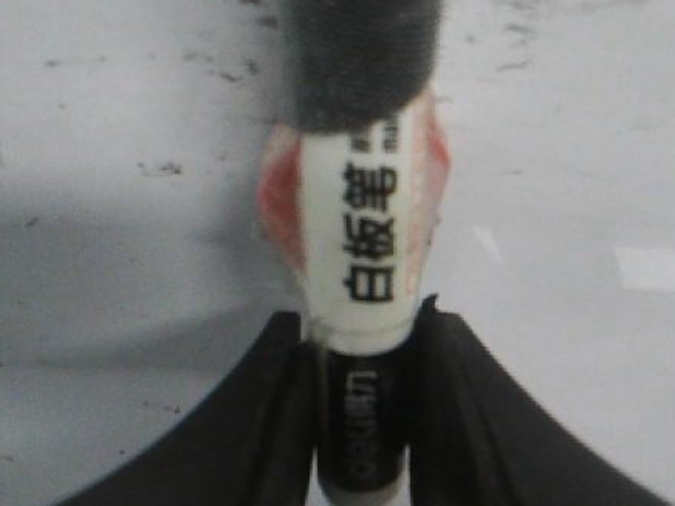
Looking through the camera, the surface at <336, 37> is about 90 mm away.
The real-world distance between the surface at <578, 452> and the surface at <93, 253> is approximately 92 mm.
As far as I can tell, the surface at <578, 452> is 78 mm from the camera.
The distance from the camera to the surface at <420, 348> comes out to 111 mm.
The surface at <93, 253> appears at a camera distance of 137 mm.
